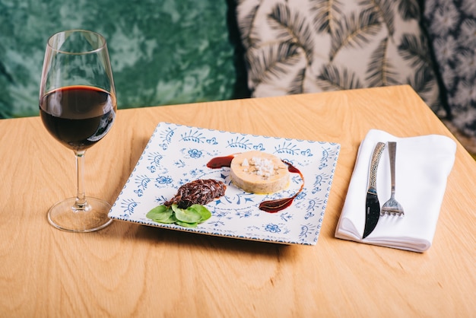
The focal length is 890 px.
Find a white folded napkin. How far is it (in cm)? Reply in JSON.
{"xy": [410, 190], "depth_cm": 105.7}
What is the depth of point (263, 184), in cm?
103.3
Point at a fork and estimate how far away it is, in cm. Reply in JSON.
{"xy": [391, 201], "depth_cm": 102.9}
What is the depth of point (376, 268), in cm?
94.7
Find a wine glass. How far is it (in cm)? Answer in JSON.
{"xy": [77, 115], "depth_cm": 92.8}
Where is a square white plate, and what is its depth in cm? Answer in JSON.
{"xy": [236, 205], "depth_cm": 102.3}
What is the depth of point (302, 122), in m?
1.218
